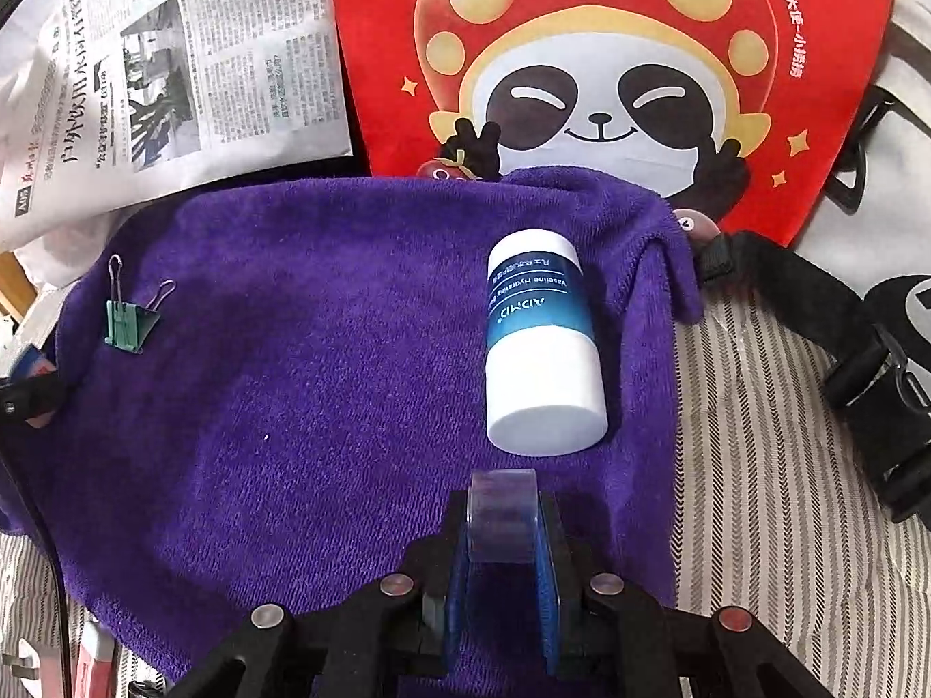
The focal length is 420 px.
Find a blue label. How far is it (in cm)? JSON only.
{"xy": [540, 295], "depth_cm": 12.9}
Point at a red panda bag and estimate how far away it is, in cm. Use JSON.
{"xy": [603, 70], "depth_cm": 12.3}
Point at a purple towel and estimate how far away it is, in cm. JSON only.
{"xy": [302, 411], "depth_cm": 14.7}
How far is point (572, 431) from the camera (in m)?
0.118
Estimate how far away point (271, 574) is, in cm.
11.6
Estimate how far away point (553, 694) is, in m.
0.097
